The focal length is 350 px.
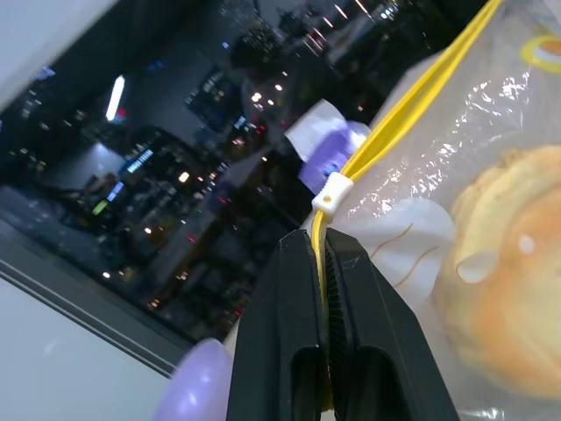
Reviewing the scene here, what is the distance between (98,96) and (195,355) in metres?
0.694

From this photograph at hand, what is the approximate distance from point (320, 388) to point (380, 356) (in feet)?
0.042

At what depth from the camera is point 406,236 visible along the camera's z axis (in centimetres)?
11.5

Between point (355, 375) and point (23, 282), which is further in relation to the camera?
point (23, 282)

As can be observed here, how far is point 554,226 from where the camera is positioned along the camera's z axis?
0.123 meters

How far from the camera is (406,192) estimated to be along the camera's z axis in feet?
0.393

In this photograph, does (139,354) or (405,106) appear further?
(139,354)

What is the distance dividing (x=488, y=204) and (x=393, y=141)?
54 millimetres

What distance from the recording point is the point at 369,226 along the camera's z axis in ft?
0.367

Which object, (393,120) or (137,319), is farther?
(137,319)

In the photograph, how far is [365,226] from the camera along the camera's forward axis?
0.111 metres

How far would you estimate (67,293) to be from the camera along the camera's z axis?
792 mm

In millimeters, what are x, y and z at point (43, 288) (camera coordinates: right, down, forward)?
(-526, 175, 759)

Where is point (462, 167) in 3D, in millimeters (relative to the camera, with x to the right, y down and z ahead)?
(68, -16, 127)

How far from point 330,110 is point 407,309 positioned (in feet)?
1.766

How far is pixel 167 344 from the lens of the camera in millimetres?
831

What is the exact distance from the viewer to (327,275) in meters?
0.080

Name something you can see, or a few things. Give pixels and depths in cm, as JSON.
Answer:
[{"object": "small white slider", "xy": [329, 192], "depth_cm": 9.0}]
